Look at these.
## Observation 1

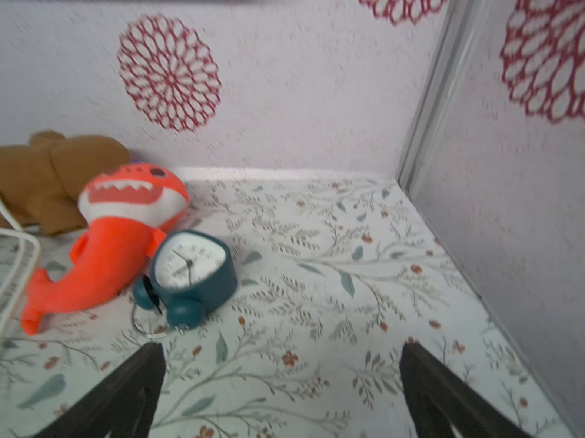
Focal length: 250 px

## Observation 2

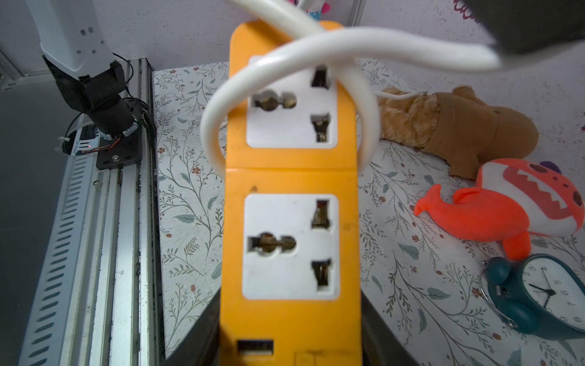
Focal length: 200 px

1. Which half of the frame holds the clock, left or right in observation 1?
left
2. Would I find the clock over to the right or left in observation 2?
right
